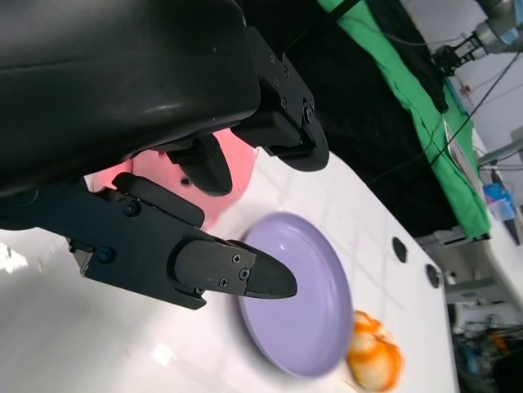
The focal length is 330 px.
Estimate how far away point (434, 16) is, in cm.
159.4
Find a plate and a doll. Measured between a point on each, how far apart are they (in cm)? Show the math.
Plate: pixel (310, 303), depth ≈ 44.1 cm
Doll: pixel (241, 175), depth ≈ 32.8 cm
Offset across the image ≈ 18.7 cm
Depth offset = 44.1 − 32.8 = 11.3 cm
Distance = √(offset across the image² + depth offset²) = √(18.7² + 11.3²) = 21.8 cm
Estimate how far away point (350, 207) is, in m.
0.634
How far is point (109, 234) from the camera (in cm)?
8.4
